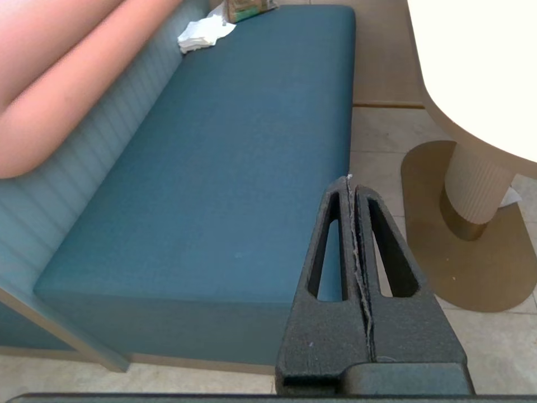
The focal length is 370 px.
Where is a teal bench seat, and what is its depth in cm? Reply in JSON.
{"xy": [172, 273], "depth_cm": 59.7}
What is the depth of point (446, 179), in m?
1.205
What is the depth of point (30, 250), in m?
0.594
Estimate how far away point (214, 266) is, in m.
0.604
